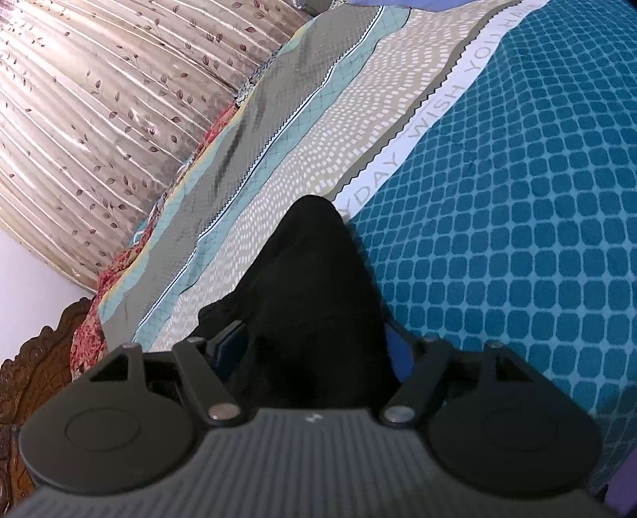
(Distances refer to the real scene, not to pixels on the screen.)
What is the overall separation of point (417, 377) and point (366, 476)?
3.4cm

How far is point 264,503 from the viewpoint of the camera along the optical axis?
3.5cm

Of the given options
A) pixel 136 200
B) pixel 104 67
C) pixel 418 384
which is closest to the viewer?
pixel 418 384

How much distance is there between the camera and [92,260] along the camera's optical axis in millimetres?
1311

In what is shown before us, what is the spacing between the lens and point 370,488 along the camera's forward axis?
38mm

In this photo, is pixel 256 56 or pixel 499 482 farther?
pixel 256 56

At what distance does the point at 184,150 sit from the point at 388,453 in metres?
1.386

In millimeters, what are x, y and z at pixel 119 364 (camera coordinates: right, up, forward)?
(-58, -31, 70)

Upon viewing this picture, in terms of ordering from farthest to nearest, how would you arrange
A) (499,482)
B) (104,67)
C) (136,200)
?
(136,200), (104,67), (499,482)

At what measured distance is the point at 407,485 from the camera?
0.038m

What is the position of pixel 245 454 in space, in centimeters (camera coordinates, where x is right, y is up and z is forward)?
(-1.3, -3.6, 4.5)

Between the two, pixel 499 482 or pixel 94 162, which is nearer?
pixel 499 482

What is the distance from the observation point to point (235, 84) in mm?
1073

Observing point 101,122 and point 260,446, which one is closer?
point 260,446

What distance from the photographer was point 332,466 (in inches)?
1.71

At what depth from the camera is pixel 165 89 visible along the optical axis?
98.6 cm

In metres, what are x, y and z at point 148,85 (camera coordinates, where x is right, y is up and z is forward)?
(-0.716, 0.746, 0.949)

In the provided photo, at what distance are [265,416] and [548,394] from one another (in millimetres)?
70

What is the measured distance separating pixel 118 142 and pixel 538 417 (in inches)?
58.75

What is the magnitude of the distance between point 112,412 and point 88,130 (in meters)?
1.490

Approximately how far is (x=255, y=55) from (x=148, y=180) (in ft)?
2.436

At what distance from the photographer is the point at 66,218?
3.756 feet

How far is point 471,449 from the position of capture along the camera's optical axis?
43 mm
